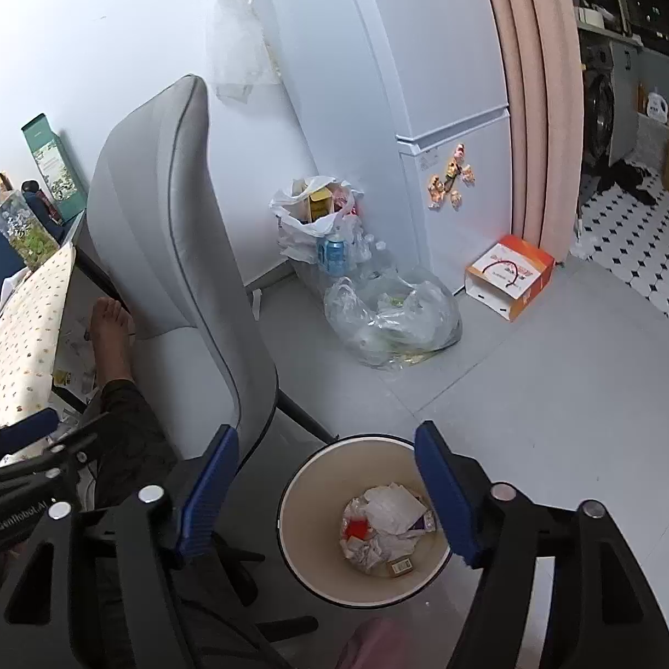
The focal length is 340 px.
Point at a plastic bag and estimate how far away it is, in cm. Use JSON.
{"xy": [393, 318], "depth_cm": 86.3}
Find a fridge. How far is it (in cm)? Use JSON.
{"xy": [387, 56], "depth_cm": 49.6}
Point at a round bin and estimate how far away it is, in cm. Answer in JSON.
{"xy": [356, 464], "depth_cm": 50.3}
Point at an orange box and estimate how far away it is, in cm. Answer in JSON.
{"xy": [512, 271], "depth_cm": 93.5}
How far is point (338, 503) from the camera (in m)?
0.564
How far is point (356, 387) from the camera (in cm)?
98.3
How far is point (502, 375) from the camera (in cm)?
85.7
